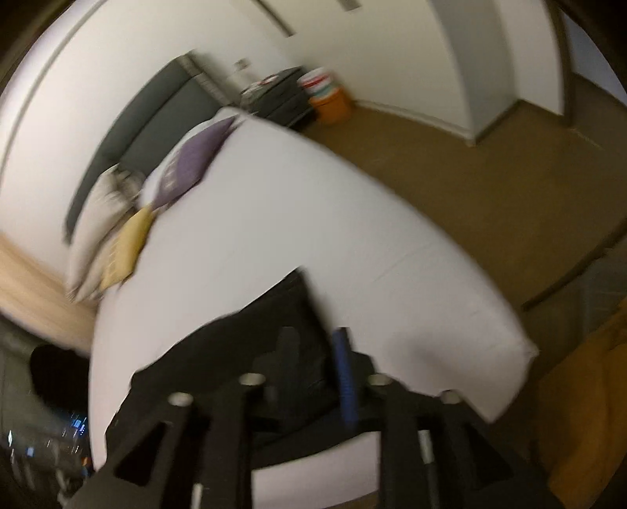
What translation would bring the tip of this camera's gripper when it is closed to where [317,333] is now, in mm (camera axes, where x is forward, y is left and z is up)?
(105, -5, -26)

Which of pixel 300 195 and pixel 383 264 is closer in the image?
pixel 383 264

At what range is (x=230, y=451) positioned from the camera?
47mm

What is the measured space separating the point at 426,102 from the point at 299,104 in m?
1.022

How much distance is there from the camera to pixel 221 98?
1.420 metres

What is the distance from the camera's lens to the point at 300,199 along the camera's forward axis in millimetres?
363

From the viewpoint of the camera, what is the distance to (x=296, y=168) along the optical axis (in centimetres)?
42.5

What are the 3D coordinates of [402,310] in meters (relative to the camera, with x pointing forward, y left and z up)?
(0.212, -0.085, -0.037)

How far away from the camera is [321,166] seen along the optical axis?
38.9 centimetres

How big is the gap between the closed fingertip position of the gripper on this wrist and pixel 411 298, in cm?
12.6

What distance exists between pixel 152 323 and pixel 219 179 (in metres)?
0.461

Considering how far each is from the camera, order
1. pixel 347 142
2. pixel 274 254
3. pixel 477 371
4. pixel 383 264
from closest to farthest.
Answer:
1. pixel 477 371
2. pixel 383 264
3. pixel 274 254
4. pixel 347 142

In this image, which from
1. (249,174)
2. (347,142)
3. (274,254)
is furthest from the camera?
(347,142)

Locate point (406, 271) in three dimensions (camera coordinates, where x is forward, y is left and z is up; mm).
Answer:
(227, -95, -1)

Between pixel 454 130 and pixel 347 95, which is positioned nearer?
pixel 454 130

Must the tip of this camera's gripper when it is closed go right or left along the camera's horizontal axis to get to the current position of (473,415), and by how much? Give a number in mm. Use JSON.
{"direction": "right", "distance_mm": 53}

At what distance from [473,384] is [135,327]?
0.791 meters

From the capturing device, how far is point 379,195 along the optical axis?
0.966 feet

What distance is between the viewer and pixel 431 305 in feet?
0.656

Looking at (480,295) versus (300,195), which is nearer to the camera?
(480,295)

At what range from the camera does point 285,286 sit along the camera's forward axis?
0.290m

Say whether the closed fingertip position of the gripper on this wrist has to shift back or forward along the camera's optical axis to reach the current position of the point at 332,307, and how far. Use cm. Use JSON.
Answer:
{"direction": "forward", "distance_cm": 11.9}

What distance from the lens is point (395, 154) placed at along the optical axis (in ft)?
3.573

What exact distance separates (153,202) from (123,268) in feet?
1.115

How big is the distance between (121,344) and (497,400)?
958 mm

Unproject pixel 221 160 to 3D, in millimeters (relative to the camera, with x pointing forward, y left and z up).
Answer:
(767, 329, 406)

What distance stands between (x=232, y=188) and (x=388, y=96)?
3.837 feet
